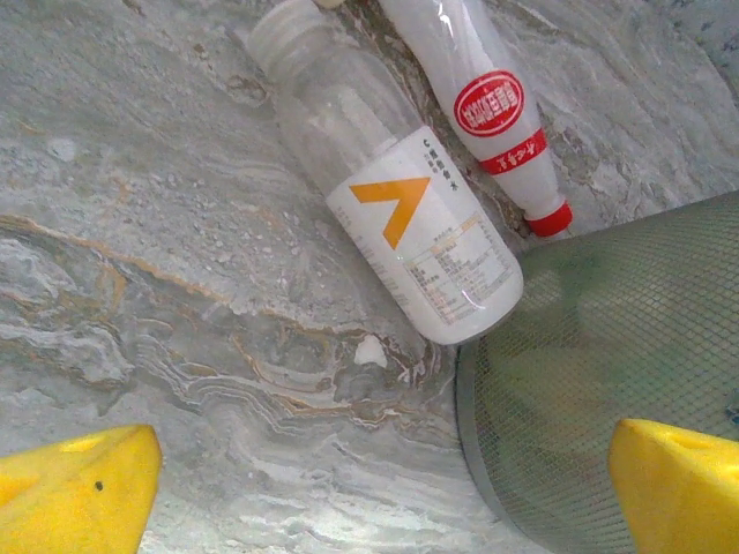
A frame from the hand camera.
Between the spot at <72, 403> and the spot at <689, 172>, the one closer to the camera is the spot at <72, 403>.
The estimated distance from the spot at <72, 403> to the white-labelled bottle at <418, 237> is 16.6cm.
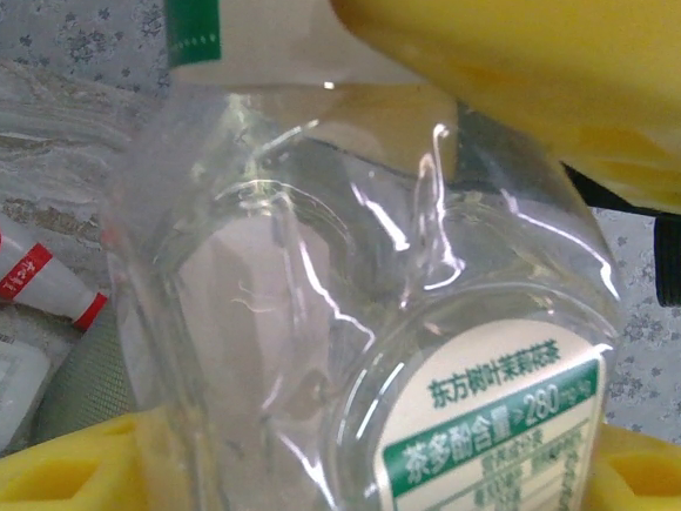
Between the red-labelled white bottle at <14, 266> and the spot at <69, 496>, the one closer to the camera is the spot at <69, 496>.
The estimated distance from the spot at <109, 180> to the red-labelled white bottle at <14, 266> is 18.7cm.
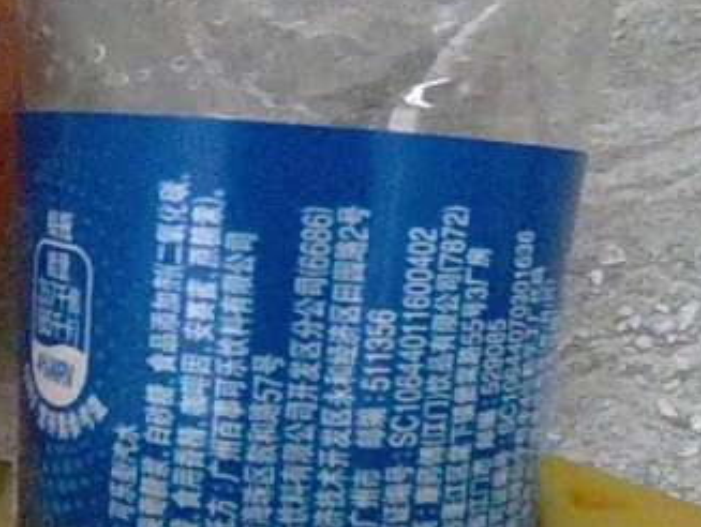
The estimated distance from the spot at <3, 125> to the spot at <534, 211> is 5.6cm.
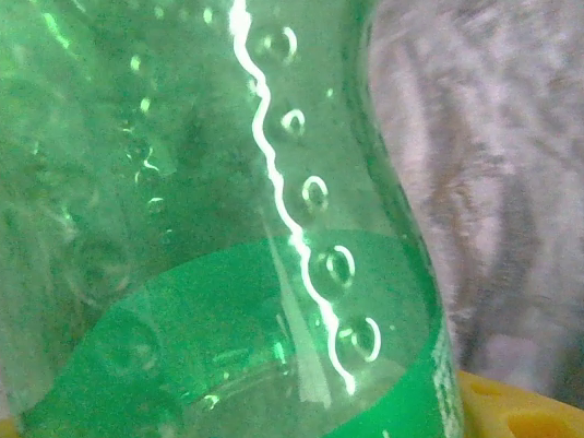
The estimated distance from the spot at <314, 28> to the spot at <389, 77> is 3.1cm.
